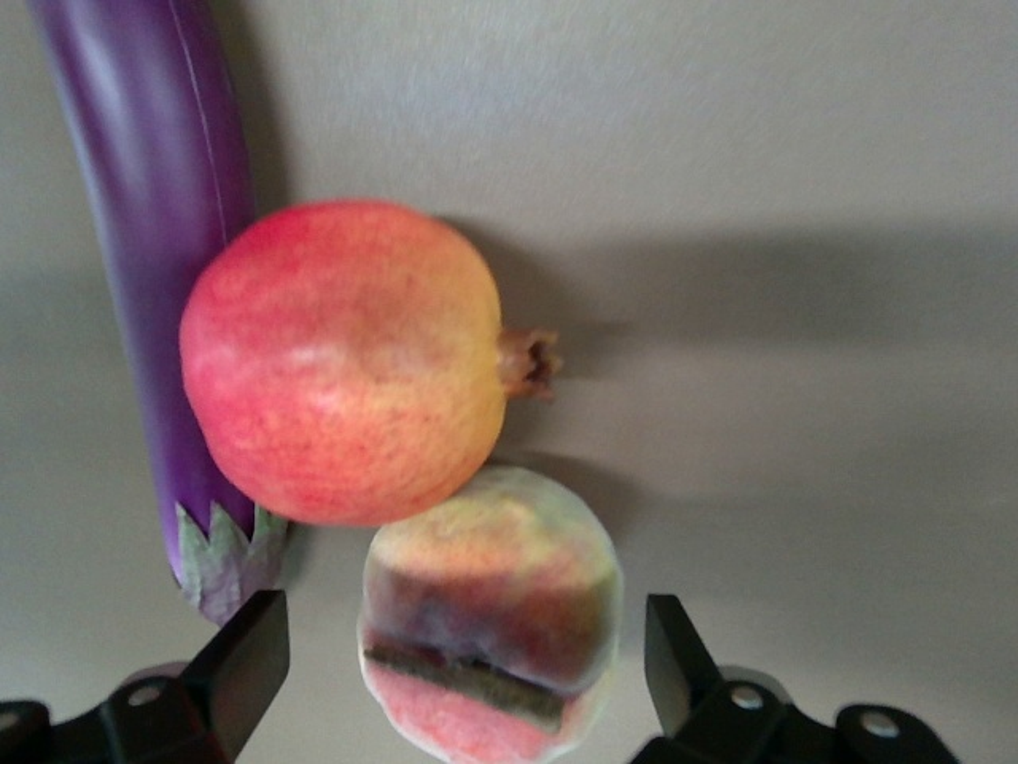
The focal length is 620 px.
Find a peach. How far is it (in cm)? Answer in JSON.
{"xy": [489, 637], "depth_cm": 14.6}
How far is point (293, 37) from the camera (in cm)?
16.8
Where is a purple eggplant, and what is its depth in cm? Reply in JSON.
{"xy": [153, 191], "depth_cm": 15.8}
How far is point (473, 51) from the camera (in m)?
0.16
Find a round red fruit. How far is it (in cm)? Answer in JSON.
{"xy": [344, 358], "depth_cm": 11.8}
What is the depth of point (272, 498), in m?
0.14
